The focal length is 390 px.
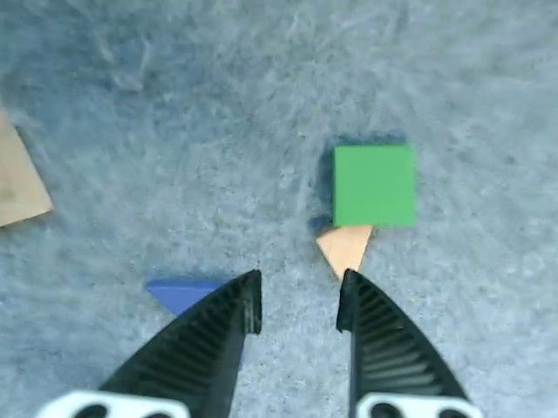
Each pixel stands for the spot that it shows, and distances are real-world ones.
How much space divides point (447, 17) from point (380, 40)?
1.14 inches

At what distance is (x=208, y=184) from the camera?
18.2 cm

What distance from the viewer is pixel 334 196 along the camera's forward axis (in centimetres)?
17.2

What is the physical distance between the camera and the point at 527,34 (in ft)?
0.548

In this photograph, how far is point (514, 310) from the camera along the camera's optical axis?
0.672 ft

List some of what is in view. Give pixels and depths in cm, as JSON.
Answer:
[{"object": "green square", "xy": [372, 185], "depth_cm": 17.0}, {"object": "tan triangle", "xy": [344, 246], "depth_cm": 18.2}]

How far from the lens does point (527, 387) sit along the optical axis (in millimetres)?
220

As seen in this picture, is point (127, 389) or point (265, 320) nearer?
point (127, 389)

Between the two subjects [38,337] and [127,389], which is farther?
[38,337]

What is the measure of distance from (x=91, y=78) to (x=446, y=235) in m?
0.176

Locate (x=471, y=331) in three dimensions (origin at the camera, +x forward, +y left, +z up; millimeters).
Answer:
(208, -96, -64)

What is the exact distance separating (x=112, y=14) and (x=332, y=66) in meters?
0.093

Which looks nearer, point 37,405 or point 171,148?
point 171,148

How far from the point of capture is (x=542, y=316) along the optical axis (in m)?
0.207

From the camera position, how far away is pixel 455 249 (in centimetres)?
19.4

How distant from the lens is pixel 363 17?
0.538 ft

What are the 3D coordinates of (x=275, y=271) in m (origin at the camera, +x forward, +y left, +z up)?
(0.196, 0.007, -0.031)

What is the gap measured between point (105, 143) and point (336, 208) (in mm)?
107
